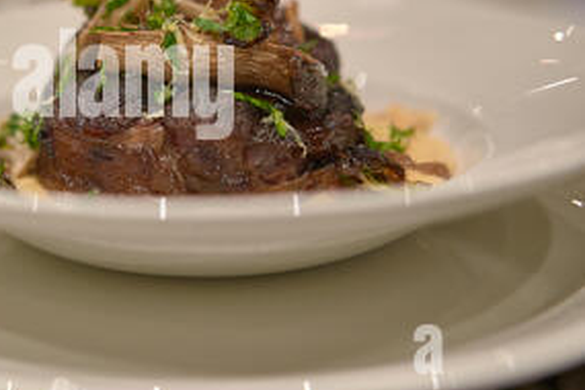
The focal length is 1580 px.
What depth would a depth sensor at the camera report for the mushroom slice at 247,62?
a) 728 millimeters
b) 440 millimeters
b)
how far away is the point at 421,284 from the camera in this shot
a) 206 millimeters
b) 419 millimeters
b)
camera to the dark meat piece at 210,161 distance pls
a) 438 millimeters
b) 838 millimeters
a)
